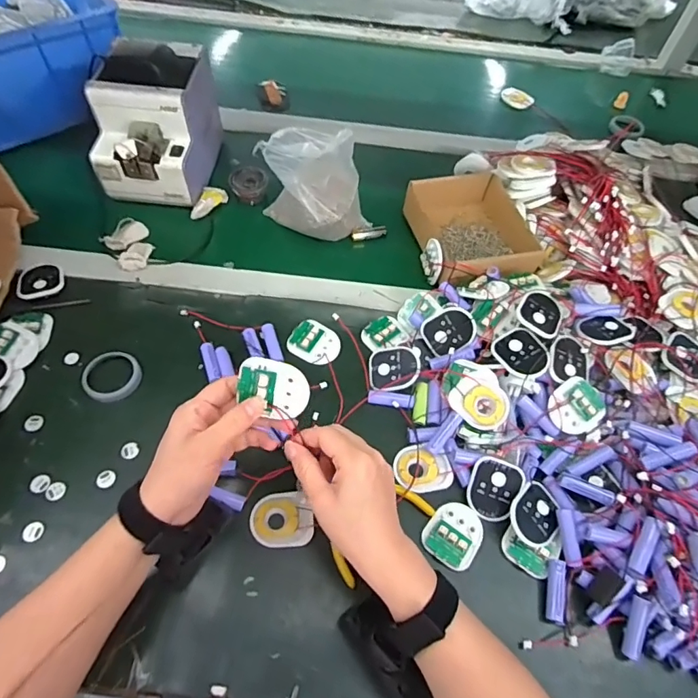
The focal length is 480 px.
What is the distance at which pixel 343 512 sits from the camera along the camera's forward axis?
1.173 ft

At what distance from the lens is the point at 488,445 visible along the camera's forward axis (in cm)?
49.0

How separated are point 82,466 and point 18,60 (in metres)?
0.56

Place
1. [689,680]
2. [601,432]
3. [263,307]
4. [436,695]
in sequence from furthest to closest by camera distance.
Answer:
1. [263,307]
2. [601,432]
3. [689,680]
4. [436,695]

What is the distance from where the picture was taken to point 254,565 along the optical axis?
1.413 feet

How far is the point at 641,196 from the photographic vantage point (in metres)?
0.69

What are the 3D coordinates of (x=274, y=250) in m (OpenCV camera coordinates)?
(-0.102, -0.135, 0.661)

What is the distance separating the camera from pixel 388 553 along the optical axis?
0.36 metres

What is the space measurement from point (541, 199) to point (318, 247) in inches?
12.10

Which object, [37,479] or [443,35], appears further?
[443,35]

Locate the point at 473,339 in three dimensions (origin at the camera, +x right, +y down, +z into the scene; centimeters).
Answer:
(13.8, -1.0, 53.4)

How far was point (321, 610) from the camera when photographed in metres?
0.42

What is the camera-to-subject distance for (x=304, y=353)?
54.6 cm

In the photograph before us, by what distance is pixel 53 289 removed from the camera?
0.57 meters

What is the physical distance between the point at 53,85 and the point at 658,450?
886 mm

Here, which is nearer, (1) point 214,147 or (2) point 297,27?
(1) point 214,147

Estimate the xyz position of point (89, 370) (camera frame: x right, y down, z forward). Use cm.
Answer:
(-28.2, 2.3, 52.5)

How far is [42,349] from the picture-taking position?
534 mm

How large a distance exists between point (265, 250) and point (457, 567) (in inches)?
17.80

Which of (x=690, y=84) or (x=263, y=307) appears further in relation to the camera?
(x=690, y=84)

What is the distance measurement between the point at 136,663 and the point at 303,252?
0.49 m

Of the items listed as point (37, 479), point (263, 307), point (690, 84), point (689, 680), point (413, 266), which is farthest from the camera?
point (690, 84)

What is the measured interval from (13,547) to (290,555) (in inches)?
9.71
